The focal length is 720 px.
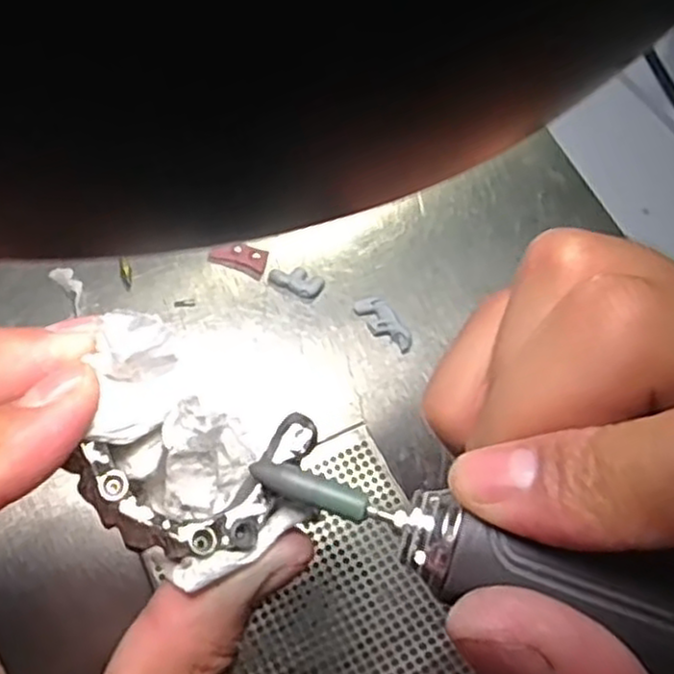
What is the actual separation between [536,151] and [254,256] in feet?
0.48

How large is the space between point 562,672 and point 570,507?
0.02 meters

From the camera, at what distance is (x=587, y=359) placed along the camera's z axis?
12.5cm

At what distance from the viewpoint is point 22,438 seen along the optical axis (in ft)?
0.38

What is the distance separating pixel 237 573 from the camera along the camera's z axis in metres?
0.14

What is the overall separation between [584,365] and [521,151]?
0.810 ft

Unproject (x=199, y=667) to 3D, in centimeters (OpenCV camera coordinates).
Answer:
(-2.6, 6.1, 13.8)

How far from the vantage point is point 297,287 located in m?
0.31

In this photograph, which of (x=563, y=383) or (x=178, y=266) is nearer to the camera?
(x=563, y=383)

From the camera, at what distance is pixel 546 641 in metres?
0.11

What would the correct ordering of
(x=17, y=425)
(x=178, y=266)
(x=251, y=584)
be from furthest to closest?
(x=178, y=266) > (x=251, y=584) > (x=17, y=425)

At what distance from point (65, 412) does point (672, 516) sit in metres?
0.09

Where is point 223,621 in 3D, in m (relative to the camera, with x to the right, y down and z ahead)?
(-0.022, 0.053, 0.139)

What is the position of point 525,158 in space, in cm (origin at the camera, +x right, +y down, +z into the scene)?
(8.7, -8.5, 35.0)

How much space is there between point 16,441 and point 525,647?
0.08 meters

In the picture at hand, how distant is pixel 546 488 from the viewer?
12.0cm

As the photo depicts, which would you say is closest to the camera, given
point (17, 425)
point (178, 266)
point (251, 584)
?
point (17, 425)

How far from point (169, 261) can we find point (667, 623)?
0.24m

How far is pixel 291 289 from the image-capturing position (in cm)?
31.2

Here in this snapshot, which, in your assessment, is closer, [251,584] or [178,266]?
[251,584]

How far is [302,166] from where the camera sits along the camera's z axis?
0.40m

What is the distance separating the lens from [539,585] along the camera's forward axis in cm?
12.4

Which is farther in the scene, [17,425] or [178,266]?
[178,266]
